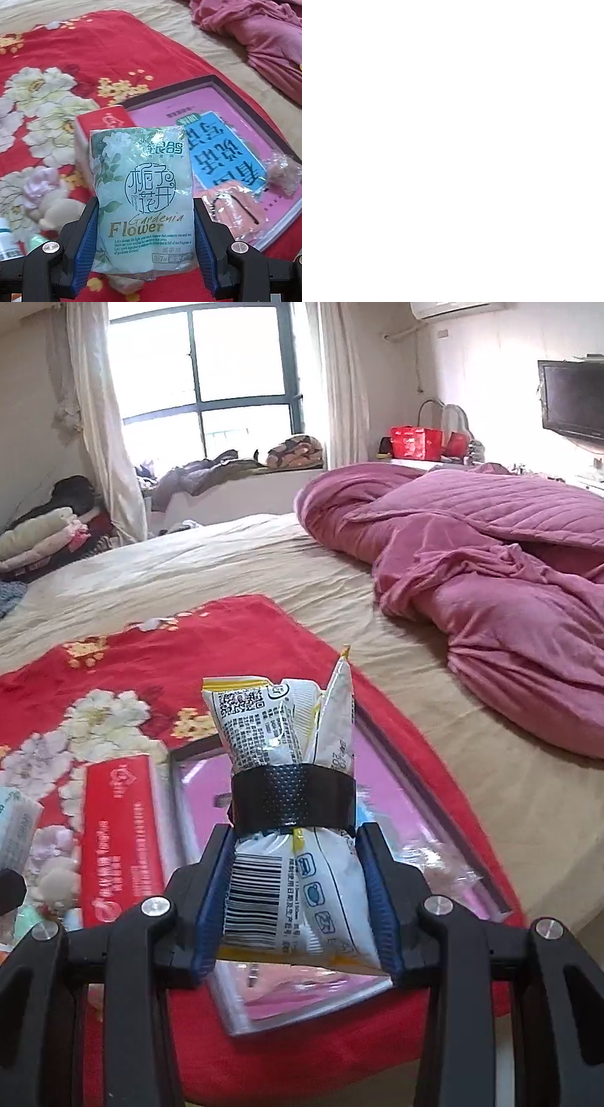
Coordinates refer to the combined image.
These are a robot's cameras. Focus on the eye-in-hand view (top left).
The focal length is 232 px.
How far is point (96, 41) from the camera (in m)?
0.548
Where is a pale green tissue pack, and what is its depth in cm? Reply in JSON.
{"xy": [142, 197], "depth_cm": 10.6}
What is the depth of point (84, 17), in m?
0.632
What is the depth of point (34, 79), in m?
0.441
